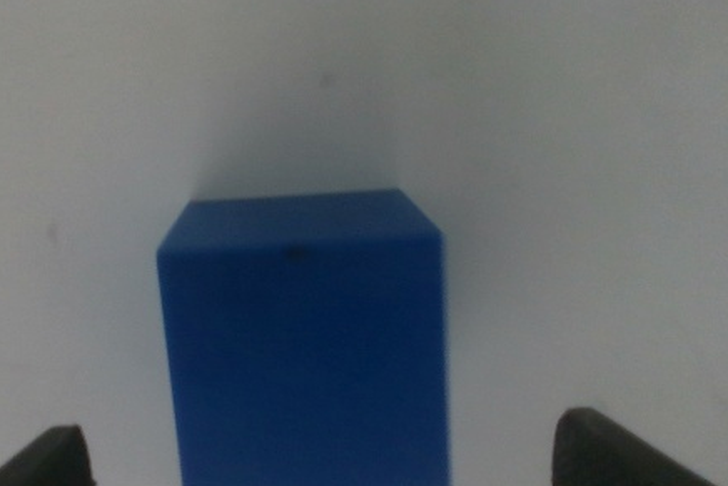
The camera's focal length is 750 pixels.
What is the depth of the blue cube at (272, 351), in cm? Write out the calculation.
True size ≈ 4.9 cm
Opposite edges: (169, 359), (444, 339)
Size in pixels = √((444 − 169)² + (359 − 339)²) = 276 px
Distance from the camera = focal length × true size / size in pixels = 750 × 4.9 / 276 = 13.3 cm
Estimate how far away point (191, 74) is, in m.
0.170
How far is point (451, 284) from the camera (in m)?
0.183
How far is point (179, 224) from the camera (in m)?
0.161
